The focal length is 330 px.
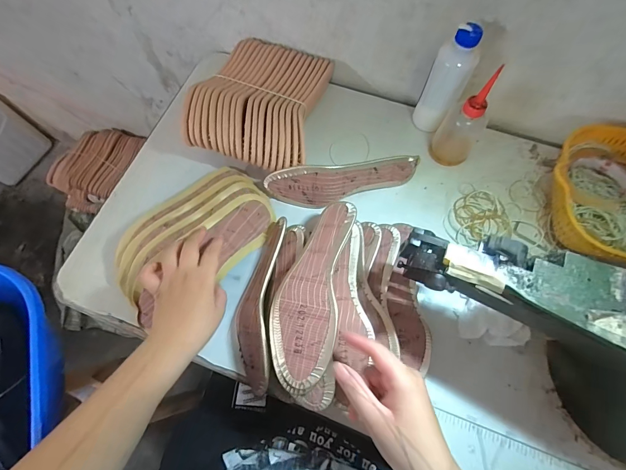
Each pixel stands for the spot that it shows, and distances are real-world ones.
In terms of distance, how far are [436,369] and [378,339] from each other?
12.3 cm

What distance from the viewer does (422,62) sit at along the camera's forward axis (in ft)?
1.685

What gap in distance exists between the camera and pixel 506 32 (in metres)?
0.438

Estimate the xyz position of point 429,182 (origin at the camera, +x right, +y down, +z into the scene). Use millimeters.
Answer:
(191, -86, 541)

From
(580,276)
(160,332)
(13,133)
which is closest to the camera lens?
(580,276)

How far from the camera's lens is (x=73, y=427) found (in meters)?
0.330

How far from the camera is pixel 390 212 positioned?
534mm

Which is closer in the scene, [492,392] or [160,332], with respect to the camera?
[160,332]

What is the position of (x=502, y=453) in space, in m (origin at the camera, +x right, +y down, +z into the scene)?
(0.237, 0.273, 0.414)

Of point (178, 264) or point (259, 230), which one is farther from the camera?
point (259, 230)

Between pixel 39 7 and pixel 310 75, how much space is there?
0.638 meters

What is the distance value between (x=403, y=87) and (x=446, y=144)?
131 millimetres

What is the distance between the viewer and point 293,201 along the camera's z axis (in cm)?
52.8

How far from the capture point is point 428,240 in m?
0.340

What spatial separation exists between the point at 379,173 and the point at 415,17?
221 mm

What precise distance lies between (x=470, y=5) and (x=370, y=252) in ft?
1.140

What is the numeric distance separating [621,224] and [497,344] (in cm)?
22.3

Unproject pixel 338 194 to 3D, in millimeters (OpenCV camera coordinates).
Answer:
(39, -62, 510)

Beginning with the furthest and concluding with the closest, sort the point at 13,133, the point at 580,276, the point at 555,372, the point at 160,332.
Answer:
the point at 13,133 → the point at 555,372 → the point at 160,332 → the point at 580,276

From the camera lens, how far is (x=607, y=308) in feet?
0.946

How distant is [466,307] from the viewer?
46.5 centimetres

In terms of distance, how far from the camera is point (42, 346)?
48.8 centimetres

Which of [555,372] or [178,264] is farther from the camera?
[555,372]
